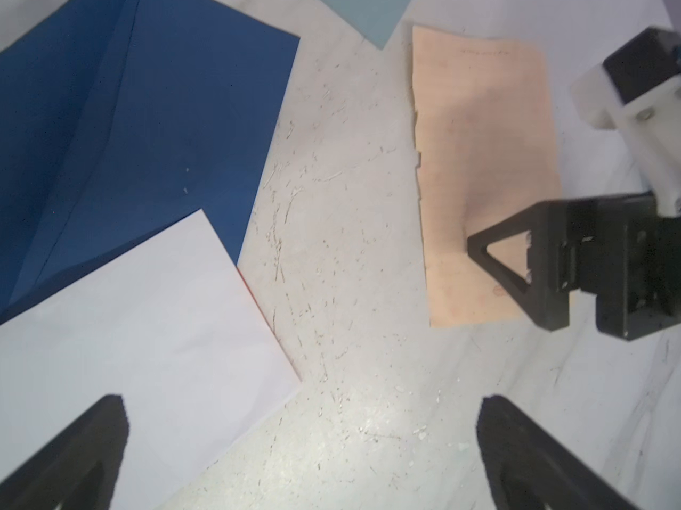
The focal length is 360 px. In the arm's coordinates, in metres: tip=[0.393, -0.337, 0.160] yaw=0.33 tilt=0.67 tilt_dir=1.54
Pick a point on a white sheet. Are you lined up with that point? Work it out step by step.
White sheet: at (153, 331)
Spot straight below the gripper: (247, 333)
Gap right in the picture ≈ -0.054 m
Gap up in the picture ≈ 0.004 m
Picture right, in the arm's axes = (cos(yaw), sin(yaw)) = (cos(0.33), sin(0.33)) = (0.946, 0.324)
Picture up, in the arm's axes = (-sin(yaw), cos(yaw)) = (-0.324, 0.946)
Move = gap right * picture right + gap up * picture up = -0.054 * (0.946, 0.324) + 0.004 * (-0.324, 0.946) = (-0.052, -0.014) m
New position = tip + move = (0.393, -0.337) + (-0.052, -0.014) = (0.341, -0.351) m
Distance to move = sqrt((-0.052)^2 + (-0.014)^2) = 0.054 m
Lined up (within 0.02 m)? 0.054 >= 0.02, so no
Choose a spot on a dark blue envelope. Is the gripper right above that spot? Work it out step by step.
Dark blue envelope: at (125, 107)
Spot straight below the gripper: (247, 333)
Gap right in the picture ≈ -0.076 m
Gap up in the picture ≈ 0.129 m
Picture right, in the arm's axes = (cos(yaw), sin(yaw)) = (cos(0.33), sin(0.33)) = (0.946, 0.324)
Picture up, in the arm's axes = (-sin(yaw), cos(yaw)) = (-0.324, 0.946)
Move = gap right * picture right + gap up * picture up = -0.076 * (0.946, 0.324) + 0.129 * (-0.324, 0.946) = (-0.114, 0.097) m
New position = tip + move = (0.393, -0.337) + (-0.114, 0.097) = (0.279, -0.240) m
Distance to move = sqrt((-0.114)^2 + 0.097^2) = 0.150 m
Lined up (within 0.02 m)? 0.150 >= 0.02, so no
